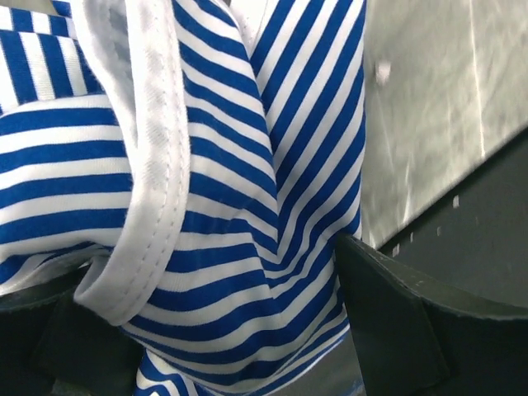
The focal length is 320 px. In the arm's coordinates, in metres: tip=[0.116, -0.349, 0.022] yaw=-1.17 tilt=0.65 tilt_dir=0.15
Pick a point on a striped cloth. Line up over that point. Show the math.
Striped cloth: pixel (200, 181)
Going straight down, the gripper lands at: (250, 238)
Error right in the picture ≈ -0.020 m
Error up in the picture ≈ 0.037 m
Picture right, in the arm's axes = (cos(yaw), sin(yaw)) = (cos(-1.17), sin(-1.17)) = (0.390, -0.921)
Picture up, in the arm's axes = (-sin(yaw), cos(yaw)) = (0.921, 0.390)
Move = error right × picture right + error up × picture up = -0.020 × (0.390, -0.921) + 0.037 × (0.921, 0.390) = (0.026, 0.033) m
Goal = tip + move = (0.116, -0.349) + (0.026, 0.033) = (0.142, -0.316) m
Distance to move = √(0.026² + 0.033²) = 0.042 m
Lined up before moving (within 0.02 m)? 0.042 ≥ 0.02, so no
